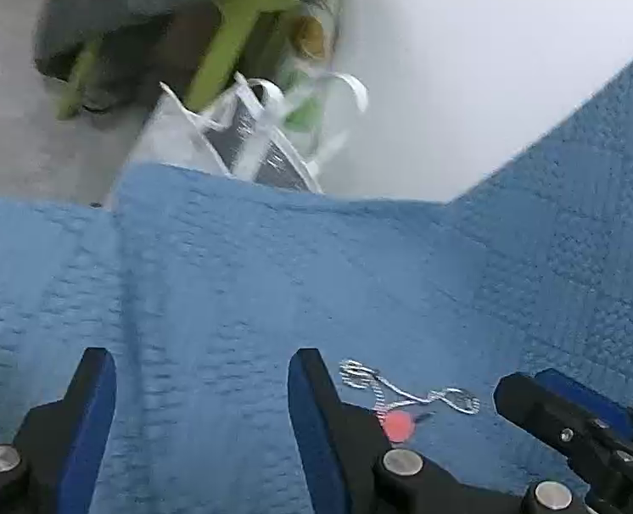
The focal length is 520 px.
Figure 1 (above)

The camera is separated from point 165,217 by 0.36m.
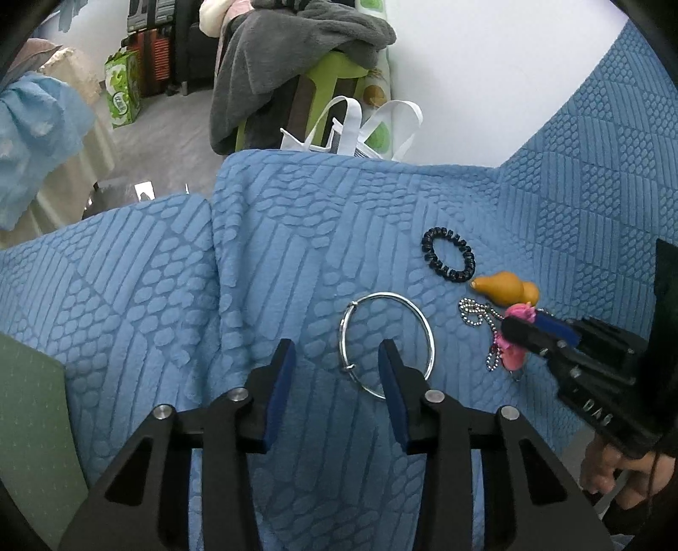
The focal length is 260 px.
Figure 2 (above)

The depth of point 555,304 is 0.23m.
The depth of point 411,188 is 0.23m.
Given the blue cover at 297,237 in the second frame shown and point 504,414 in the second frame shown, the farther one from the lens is the blue cover at 297,237 in the second frame shown.
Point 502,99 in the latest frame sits 0.32m from the camera.
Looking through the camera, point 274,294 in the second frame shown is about 0.14m away.
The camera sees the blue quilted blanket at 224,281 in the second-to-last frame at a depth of 0.36m.
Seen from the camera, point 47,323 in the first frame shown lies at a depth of 0.27m.
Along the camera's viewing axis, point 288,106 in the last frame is 0.57m out.
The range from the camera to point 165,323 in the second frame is 0.11m.
